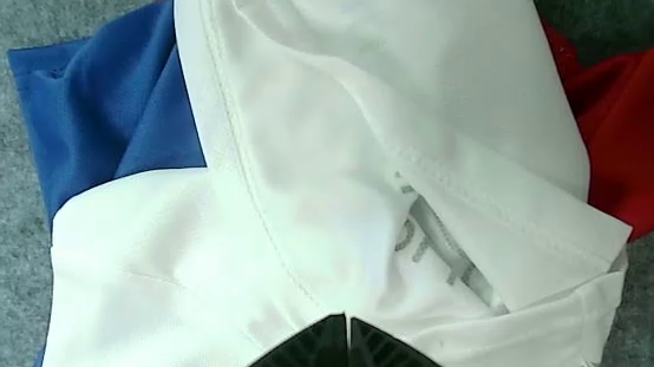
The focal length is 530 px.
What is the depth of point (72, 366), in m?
0.207
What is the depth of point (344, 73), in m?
0.177
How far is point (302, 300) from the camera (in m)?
0.192
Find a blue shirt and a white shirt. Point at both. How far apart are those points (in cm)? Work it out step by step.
Blue shirt: at (112, 110), depth ≈ 20.1 cm
White shirt: at (355, 132), depth ≈ 18.2 cm
Offset across the image ≈ 9.3 cm
Depth offset = 20.1 - 18.2 = 1.9 cm
Distance = √(offset across the image² + depth offset²) = √(9.3² + 1.9²) = 9.5 cm
